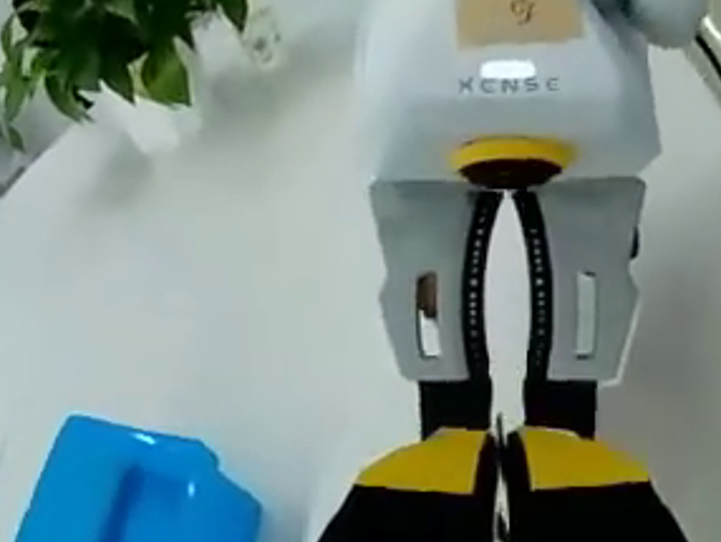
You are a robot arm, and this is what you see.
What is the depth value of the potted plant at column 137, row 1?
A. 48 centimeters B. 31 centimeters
A
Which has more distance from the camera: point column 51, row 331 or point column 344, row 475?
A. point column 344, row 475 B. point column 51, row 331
B
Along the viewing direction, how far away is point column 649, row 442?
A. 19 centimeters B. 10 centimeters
A
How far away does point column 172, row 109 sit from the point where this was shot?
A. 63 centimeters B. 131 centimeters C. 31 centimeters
A
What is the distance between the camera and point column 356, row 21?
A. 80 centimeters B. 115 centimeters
A
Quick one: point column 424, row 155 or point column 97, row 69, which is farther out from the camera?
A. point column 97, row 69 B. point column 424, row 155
A
